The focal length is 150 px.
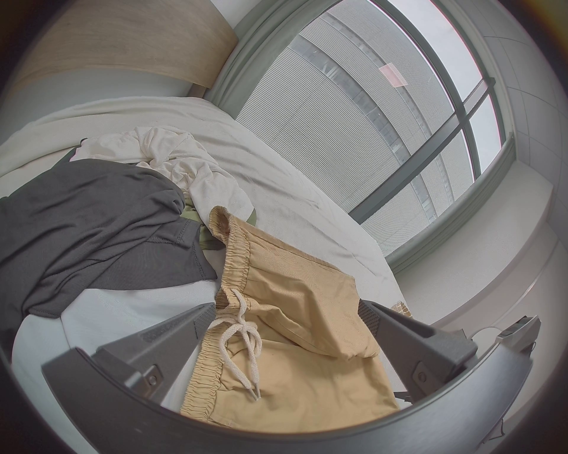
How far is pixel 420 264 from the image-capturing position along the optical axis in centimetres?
143.9

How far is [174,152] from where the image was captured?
21.0cm

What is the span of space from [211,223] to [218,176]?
12.7 cm

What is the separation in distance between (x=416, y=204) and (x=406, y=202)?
7.95 inches

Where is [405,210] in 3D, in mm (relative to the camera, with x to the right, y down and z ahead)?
(1288, -184, 1356)

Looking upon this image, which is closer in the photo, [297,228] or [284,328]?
[284,328]

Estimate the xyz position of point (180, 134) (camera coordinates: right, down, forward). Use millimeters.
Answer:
(-203, -185, 238)

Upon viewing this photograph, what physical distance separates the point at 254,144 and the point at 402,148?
1.256 metres

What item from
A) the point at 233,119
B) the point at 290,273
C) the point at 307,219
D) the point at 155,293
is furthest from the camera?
the point at 233,119

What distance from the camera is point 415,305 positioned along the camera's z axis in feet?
4.227

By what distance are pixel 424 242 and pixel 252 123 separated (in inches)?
80.60

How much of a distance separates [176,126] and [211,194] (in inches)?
13.09

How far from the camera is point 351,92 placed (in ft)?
2.695

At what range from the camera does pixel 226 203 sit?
268mm

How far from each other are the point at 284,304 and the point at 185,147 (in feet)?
1.004

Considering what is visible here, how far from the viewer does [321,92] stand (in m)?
0.836

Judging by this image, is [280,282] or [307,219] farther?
[307,219]

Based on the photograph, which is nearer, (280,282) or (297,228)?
(280,282)

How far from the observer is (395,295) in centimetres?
74.5

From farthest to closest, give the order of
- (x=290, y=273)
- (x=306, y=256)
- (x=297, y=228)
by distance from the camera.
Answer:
(x=297, y=228) > (x=306, y=256) > (x=290, y=273)

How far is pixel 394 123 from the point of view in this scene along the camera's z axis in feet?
3.024

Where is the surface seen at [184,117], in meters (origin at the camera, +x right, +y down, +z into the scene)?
(-0.361, -0.401, 0.423)

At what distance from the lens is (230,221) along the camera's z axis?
7.78 inches
